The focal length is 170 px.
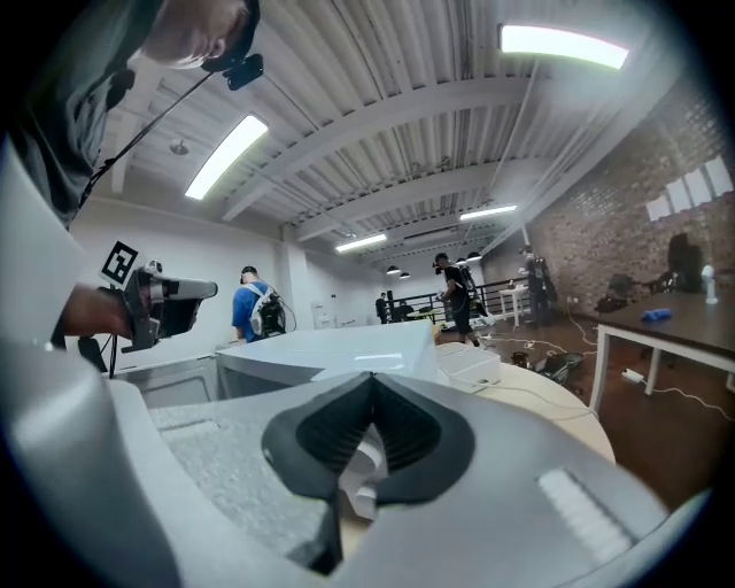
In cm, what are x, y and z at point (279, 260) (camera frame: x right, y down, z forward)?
(-184.4, -58.3, 316.9)

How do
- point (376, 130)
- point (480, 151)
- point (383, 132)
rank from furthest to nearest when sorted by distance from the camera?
point (480, 151)
point (383, 132)
point (376, 130)

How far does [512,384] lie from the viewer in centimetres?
37.8

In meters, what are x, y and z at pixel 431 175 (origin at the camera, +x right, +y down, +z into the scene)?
(0.927, -1.816, 2.383)

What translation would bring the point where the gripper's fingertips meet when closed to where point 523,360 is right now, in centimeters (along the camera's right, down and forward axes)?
(162.2, 70.6, 133.4)

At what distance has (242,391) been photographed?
0.953 feet

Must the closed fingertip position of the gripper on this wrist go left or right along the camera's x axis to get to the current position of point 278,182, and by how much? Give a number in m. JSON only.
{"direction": "left", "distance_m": 1.108}

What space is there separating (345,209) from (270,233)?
148.7cm

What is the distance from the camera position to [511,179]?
6.556ft

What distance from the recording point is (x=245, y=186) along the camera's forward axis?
5.902 feet

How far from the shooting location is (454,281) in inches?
85.24

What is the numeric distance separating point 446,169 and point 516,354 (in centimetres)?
273.3

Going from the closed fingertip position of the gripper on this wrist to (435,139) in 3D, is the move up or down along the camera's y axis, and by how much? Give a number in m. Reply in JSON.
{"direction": "up", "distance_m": 1.913}

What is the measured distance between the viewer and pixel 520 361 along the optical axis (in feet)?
4.771

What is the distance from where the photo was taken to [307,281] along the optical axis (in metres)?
3.531

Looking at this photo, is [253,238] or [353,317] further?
[353,317]

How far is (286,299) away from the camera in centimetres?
315.8

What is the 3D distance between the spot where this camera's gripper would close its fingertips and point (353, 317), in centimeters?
506.3

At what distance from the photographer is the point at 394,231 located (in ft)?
14.228

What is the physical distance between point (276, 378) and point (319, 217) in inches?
134.65

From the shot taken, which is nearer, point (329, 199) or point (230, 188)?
point (230, 188)

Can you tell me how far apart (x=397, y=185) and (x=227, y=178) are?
249.9 cm

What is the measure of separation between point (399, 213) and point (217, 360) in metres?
3.908

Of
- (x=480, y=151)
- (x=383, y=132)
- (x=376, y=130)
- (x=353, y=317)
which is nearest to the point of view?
(x=376, y=130)

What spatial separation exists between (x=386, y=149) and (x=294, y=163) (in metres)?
1.132

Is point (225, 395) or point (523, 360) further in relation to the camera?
point (523, 360)

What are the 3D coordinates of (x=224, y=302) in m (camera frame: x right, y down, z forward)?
(-2.181, 0.193, 2.094)
